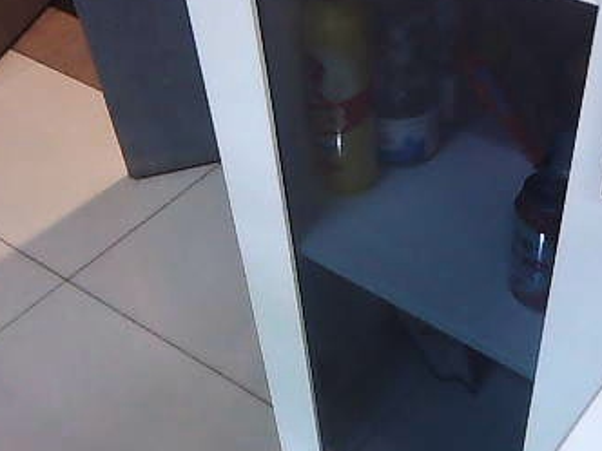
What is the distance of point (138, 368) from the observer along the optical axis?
4.467 ft

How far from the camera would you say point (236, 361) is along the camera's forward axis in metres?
1.352

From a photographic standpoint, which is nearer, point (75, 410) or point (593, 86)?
point (593, 86)

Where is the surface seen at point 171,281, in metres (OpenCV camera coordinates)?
(-0.228, 0.100, 1.496)

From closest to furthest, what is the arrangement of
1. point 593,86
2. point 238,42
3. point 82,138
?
point 593,86 → point 238,42 → point 82,138

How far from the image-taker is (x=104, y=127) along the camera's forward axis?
1.857 meters

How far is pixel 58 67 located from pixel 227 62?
4.771 ft

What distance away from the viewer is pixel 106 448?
1257 millimetres

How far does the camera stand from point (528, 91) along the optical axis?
1.633 feet

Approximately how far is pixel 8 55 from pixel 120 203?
2.173ft

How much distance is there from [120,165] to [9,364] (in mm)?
511

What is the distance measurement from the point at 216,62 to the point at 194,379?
76.1cm

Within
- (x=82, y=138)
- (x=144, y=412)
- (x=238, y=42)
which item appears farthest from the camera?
(x=82, y=138)

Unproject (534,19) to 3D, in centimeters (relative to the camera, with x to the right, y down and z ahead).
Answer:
(13.2, -11.7, 45.7)

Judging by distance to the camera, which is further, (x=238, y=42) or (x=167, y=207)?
(x=167, y=207)

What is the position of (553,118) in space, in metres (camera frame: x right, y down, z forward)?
(0.156, -0.066, 0.496)

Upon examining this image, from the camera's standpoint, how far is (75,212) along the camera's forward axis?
65.21 inches

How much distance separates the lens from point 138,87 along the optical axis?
162.9 cm

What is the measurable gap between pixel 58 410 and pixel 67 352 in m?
0.115

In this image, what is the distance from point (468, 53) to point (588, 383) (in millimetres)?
267

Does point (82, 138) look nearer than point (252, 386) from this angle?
No

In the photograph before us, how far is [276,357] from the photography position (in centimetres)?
96.6

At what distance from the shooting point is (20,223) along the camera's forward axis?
1647 millimetres
